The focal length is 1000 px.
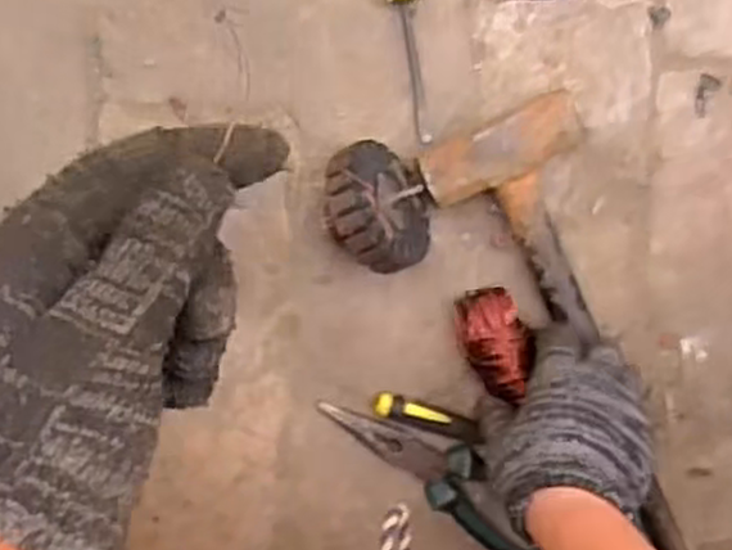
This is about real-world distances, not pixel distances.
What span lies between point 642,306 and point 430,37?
227 millimetres

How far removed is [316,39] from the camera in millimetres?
618

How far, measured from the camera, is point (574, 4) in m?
0.633

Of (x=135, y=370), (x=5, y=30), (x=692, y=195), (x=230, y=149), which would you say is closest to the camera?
(x=135, y=370)

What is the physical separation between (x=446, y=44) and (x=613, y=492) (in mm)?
288

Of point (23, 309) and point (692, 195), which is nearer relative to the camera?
point (23, 309)

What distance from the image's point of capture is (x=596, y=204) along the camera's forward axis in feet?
2.157

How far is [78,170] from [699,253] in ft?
1.606

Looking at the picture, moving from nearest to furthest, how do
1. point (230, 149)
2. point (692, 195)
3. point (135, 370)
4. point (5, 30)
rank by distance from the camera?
point (135, 370), point (230, 149), point (5, 30), point (692, 195)

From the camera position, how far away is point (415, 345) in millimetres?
643

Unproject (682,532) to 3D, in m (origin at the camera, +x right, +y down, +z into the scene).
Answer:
(0.217, 0.176, 0.694)

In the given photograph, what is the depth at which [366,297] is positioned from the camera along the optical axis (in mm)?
638

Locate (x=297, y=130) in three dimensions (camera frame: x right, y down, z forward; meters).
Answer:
(-0.043, -0.090, 0.624)

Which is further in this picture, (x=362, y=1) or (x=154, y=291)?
(x=362, y=1)

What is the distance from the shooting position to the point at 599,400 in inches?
21.75

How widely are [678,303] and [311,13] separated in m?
0.307

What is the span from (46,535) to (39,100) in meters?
0.407

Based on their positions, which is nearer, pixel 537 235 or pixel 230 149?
pixel 230 149

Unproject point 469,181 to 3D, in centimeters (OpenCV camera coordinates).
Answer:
(6.2, -5.6, 60.4)

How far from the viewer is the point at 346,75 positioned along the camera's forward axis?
24.51 inches

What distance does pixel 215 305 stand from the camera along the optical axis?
283 mm

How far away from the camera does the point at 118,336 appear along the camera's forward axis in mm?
251

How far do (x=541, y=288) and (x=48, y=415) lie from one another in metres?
0.431
